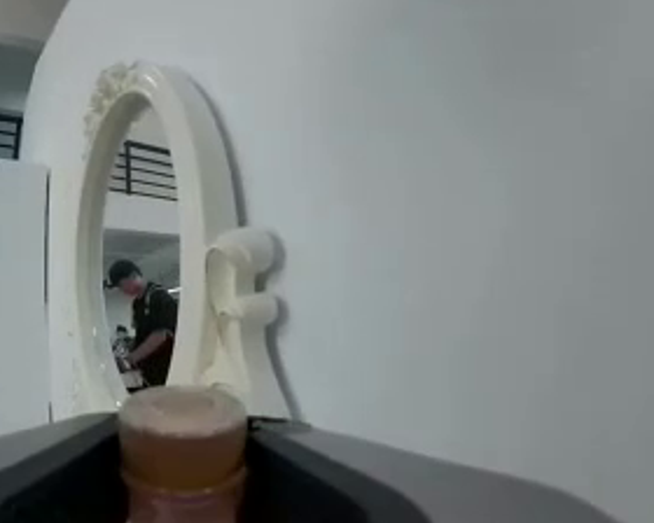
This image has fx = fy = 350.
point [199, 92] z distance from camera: 44.0 cm.
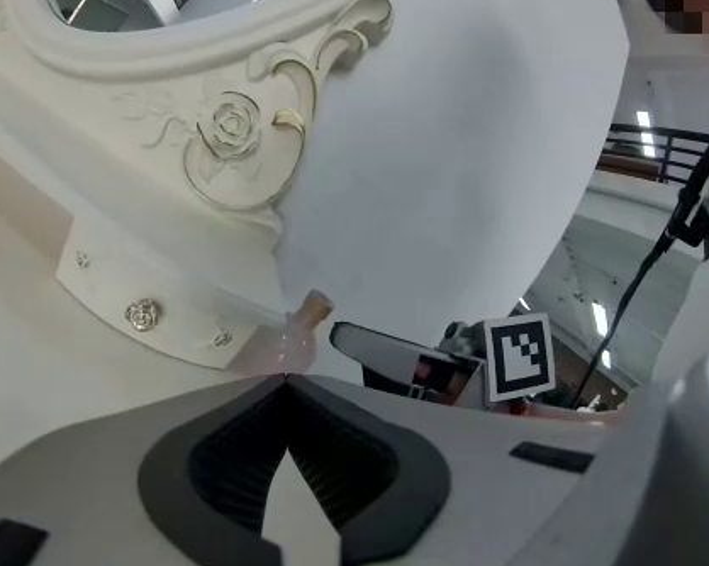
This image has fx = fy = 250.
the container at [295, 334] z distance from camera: 25.8 cm.
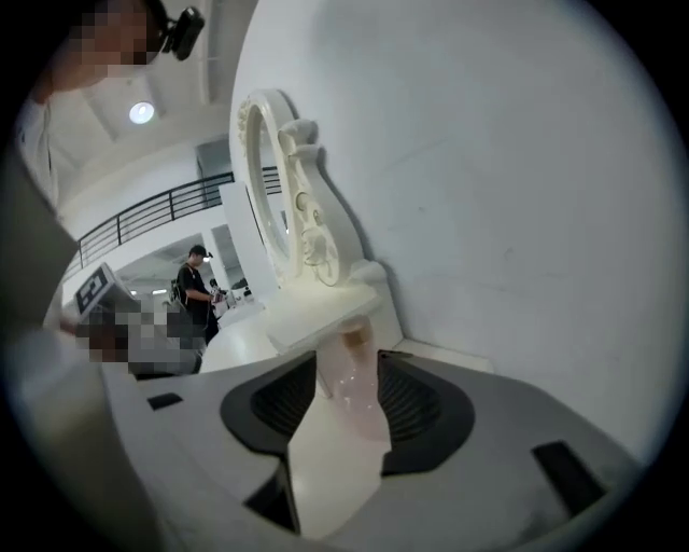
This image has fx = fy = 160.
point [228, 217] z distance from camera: 124.4 cm.
